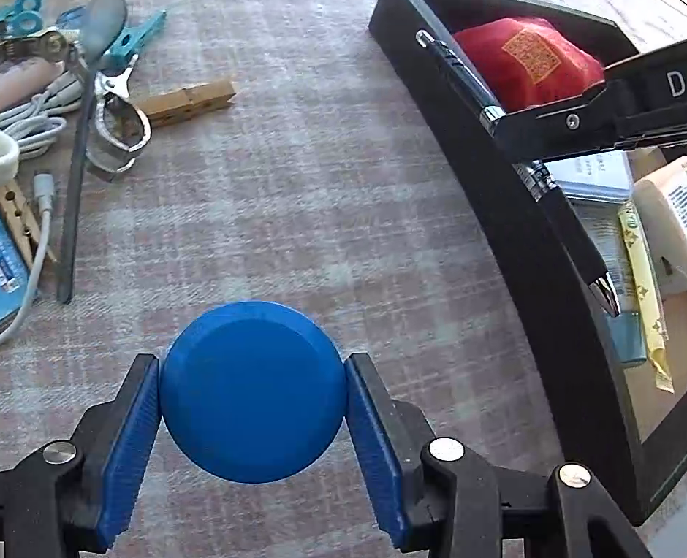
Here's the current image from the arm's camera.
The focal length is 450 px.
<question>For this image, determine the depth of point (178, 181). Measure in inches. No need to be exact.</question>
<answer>around 8in</answer>
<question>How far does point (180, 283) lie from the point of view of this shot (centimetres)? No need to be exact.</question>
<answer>around 19cm</answer>
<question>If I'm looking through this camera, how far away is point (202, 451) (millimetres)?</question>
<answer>around 101mm</answer>
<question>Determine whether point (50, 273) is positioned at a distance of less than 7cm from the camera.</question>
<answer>nope</answer>
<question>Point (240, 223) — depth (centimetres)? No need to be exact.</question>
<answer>around 20cm</answer>
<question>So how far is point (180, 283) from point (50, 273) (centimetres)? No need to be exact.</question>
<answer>around 6cm</answer>
